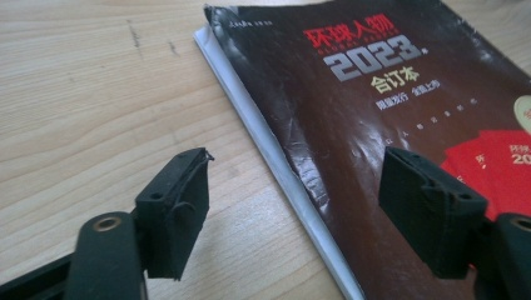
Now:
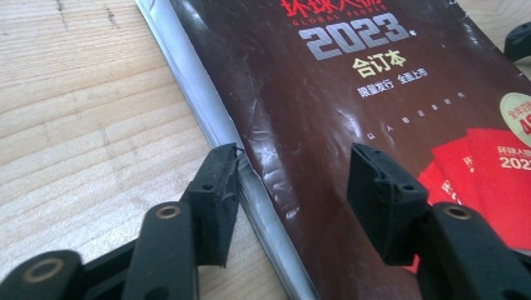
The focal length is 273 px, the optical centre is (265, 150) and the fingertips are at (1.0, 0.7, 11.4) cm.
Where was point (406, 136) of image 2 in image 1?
[421, 140]
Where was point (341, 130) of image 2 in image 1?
[363, 138]
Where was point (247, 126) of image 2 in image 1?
[286, 139]
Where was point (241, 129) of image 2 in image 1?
[281, 141]
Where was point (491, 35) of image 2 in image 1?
[500, 44]
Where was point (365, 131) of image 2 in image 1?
[383, 138]
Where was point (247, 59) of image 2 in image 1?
[283, 87]
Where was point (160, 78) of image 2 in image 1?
[213, 93]
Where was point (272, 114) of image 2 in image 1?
[305, 128]
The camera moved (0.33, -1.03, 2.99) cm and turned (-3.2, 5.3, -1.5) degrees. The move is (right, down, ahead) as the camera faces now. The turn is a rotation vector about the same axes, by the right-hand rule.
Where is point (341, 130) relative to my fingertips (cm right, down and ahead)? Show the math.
Match in image 1: (363, 138)
Lens distortion: small
Without the rotation = (363, 138) rotated by (3.2, -5.3, 1.5) degrees = (336, 125)
Disparity in x = 336 − 341 = -5 px, too small to triangulate
Depth by eye ≈ 11.9 cm
Right of the camera = (x − centre x) × depth ÷ focal length = (341 − 265) × 11.9 ÷ 273 = 3.3 cm
Down from the camera = (y − centre y) × depth ÷ focal length = (130 − 150) × 11.9 ÷ 273 = -0.9 cm
Offset = (right, down, depth) − fingertips = (3.3, -0.9, 11.9) − (1.0, 0.7, 11.4) = (2.3, -1.6, 0.5) cm
Between the fingers? maybe
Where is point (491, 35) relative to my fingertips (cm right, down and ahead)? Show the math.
Match in image 1: (500, 44)
Lens distortion: small
Without the rotation = (500, 44) rotated by (3.2, -5.3, 1.5) degrees = (466, 40)
Disparity in x = 466 − 491 = -25 px
Pixels from centre = 466 − 265 = 201 px
Depth = (focal length × move right − pixels from centre × move ahead) ÷ disparity = (273 × 0.33 − 201 × 2.99) ÷ (-25) = (90.09 − 600.99) ÷ (-25) = -510.9 ÷ (-25) = 20.4 cm
Right of the camera ≈ 17.1 cm
Down from the camera ≈ -8.7 cm
Offset = (right, down, depth) − fingertips = (17.1, -8.7, 20.4) − (1.0, 0.7, 11.4) = (16.1, -9.4, 9.0) cm
Between the fingers? no
